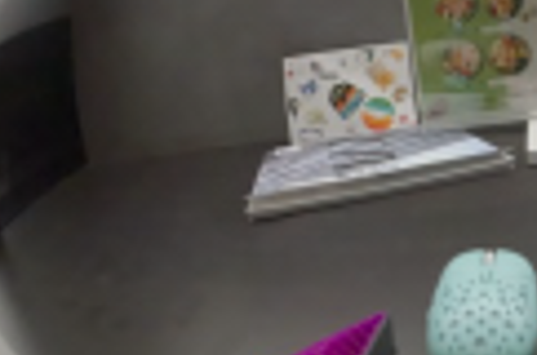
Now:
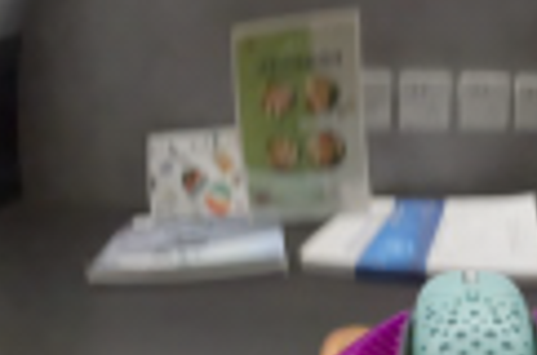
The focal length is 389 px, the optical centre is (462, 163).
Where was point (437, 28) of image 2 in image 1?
out of view
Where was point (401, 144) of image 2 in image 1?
out of view
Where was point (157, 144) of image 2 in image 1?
[295, 65]
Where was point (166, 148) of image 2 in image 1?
[307, 68]
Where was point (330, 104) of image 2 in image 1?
[513, 9]
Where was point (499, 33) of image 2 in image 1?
out of view
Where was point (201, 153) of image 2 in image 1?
[354, 69]
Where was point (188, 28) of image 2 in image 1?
out of view
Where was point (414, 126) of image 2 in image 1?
out of view
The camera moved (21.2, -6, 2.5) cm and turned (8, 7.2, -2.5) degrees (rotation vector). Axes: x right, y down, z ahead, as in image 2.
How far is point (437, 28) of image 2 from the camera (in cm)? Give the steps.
Same point in image 1: out of view, so can't triangulate
Estimated depth ≈ 64.3 cm
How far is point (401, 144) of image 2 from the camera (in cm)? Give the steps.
Same point in image 1: out of view, so can't triangulate
Estimated depth ≈ 66.8 cm
